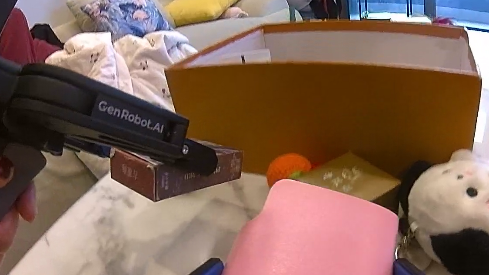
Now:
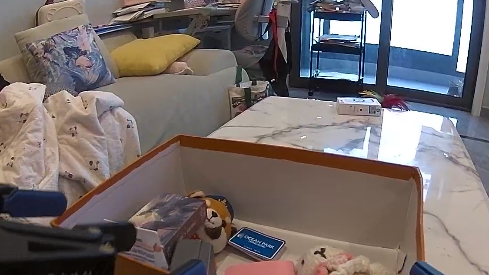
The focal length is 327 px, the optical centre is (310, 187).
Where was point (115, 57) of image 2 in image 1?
[170, 9]
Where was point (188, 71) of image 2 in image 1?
[244, 15]
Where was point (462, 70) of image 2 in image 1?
out of view
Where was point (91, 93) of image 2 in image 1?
[156, 33]
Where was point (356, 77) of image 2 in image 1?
[405, 16]
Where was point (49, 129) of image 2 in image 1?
[120, 65]
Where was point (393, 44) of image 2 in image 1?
out of view
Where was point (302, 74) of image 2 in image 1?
[352, 17]
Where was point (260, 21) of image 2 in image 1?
out of view
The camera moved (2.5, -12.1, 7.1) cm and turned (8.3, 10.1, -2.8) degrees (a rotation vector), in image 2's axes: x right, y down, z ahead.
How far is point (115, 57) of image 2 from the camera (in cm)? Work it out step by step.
Same point in image 1: (170, 9)
Lens distortion: too large to triangulate
Estimated depth: about 135.0 cm
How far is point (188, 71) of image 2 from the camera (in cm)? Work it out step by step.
Same point in image 1: (244, 15)
Lens distortion: too large to triangulate
Estimated depth: about 142.3 cm
